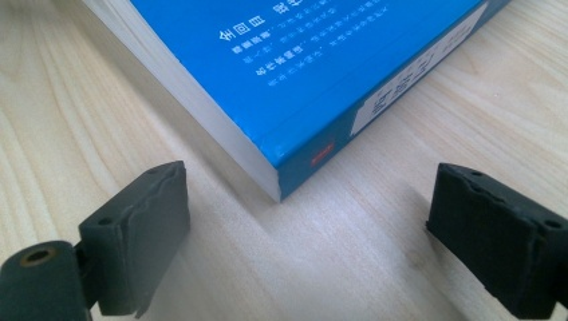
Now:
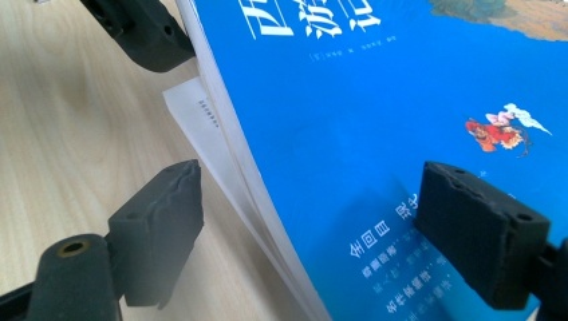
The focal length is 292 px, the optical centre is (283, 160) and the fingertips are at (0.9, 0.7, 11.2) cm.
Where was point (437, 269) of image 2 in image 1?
[310, 44]
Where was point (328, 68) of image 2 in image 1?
out of view
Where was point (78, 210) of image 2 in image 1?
out of view
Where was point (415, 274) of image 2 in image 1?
[288, 49]
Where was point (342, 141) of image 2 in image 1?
out of view
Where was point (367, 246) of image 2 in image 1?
[239, 33]
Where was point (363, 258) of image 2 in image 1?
[234, 41]
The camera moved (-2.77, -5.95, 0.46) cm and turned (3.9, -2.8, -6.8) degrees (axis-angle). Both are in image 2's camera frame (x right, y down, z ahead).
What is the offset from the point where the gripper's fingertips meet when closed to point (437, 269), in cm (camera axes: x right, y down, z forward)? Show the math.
Same point in image 1: (310, 44)
Lens distortion: small
With the camera's turn undone = (310, 44) rotated by (-3.9, 2.8, 6.8) degrees = (336, 70)
Disparity in y = 70 - 269 = -199 px
Pixels from centre = 70 - 160 = -90 px
Depth = (focal length × move down - pixels from centre × move ahead) / disparity = (292 × (-5.95) - (-90) × 0.46) / (-199) = (-1737.4 - (-41.4)) / (-199) = -1696 / (-199) = 8.5 cm
Right of the camera = (x - centre x) × depth / focal length = (437 - 283) × 8.5 / 292 = 4.5 cm
Down from the camera = (y - centre y) × depth / focal length = (269 - 160) × 8.5 / 292 = 3.2 cm
Offset = (right, down, depth) - fingertips = (4.5, 3.2, 8.5) - (0.9, 0.7, 11.2) = (3.6, 2.5, -2.7) cm
Between the fingers? maybe
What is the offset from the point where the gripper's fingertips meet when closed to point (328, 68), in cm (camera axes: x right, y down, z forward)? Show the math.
Same point in image 1: out of view, so can't triangulate
Depth by eye ≈ 12.9 cm
Right of the camera = (x - centre x) × depth / focal length = (328 - 283) × 12.9 / 292 = 2.0 cm
Down from the camera = (y - centre y) × depth / focal length = (68 - 160) × 12.9 / 292 = -4.1 cm
Offset = (right, down, depth) - fingertips = (2.0, -4.1, 12.9) - (0.9, 0.7, 11.2) = (1.1, -4.8, 1.7) cm
Between the fingers? no
